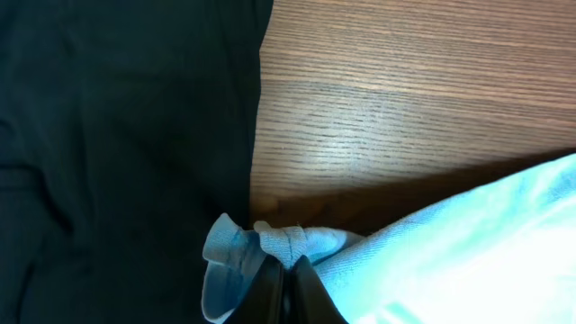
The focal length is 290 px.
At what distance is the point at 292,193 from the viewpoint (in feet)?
0.74

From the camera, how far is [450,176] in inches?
9.03

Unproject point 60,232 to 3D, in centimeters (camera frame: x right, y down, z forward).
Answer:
(-15.6, 4.8, 19.8)

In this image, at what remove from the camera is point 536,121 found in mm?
228

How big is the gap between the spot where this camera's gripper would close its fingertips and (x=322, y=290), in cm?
2.9

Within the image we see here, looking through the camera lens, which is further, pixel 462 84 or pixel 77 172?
pixel 462 84

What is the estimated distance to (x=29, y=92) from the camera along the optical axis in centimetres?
18.1

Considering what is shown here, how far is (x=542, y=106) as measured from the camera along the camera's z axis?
22.7cm

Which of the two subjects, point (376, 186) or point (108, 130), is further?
point (376, 186)

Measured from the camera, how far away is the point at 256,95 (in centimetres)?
21.4

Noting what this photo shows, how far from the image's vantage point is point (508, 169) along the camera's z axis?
23.1 cm

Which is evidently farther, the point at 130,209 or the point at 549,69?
the point at 549,69

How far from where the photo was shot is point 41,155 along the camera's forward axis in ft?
0.62

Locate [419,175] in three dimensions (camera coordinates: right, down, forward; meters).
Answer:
(0.102, 0.010, 0.228)

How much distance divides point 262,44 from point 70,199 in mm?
169

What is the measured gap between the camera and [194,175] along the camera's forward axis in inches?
7.91

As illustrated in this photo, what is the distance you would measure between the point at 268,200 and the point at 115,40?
148mm

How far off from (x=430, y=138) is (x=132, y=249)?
233 mm

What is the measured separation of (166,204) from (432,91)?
0.21 m

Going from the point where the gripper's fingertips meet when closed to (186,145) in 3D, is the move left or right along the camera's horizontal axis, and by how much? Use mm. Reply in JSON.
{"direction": "left", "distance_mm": 68}

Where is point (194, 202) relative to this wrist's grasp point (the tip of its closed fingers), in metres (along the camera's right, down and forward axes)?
(-0.064, -0.007, 0.106)

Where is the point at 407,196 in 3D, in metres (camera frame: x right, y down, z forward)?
(0.093, 0.027, 0.229)

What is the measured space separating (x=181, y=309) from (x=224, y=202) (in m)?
0.09

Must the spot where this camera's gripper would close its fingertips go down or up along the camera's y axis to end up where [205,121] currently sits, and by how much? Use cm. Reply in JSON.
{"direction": "up", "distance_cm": 6.2}

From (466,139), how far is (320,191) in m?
0.12
